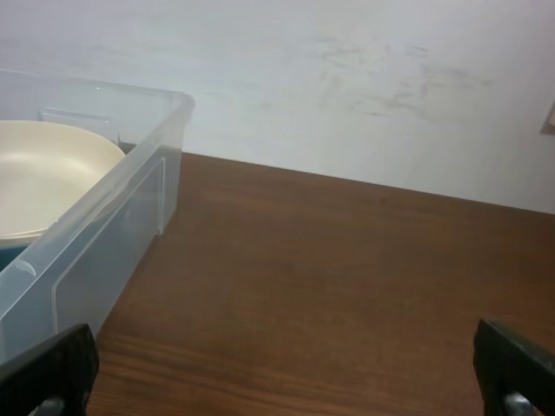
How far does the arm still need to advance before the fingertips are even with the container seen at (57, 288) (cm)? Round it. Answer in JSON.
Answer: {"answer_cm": 9}
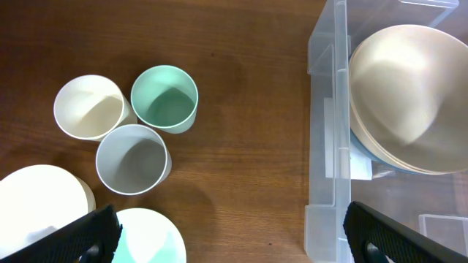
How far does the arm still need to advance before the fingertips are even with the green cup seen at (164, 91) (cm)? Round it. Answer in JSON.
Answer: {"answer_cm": 26}
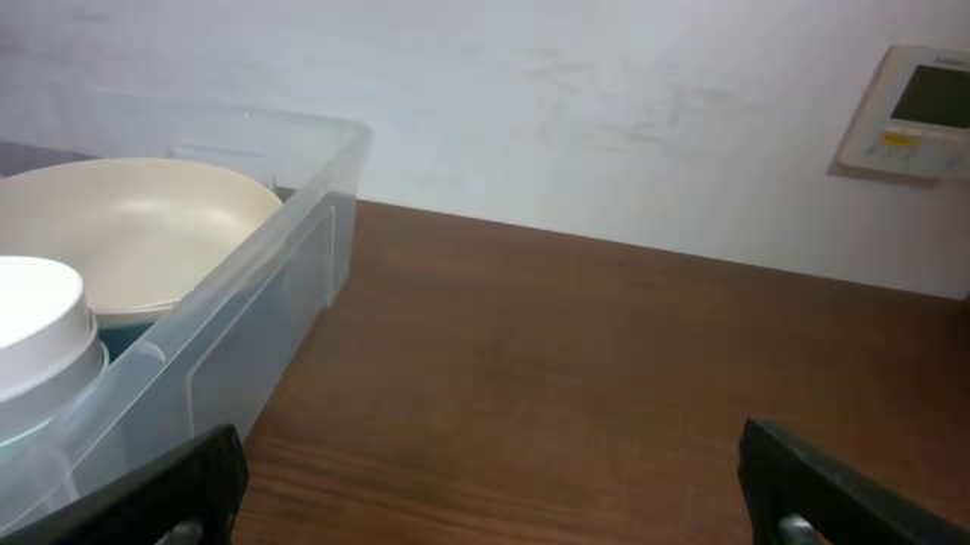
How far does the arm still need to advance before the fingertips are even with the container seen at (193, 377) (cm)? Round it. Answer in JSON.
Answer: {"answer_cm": 8}
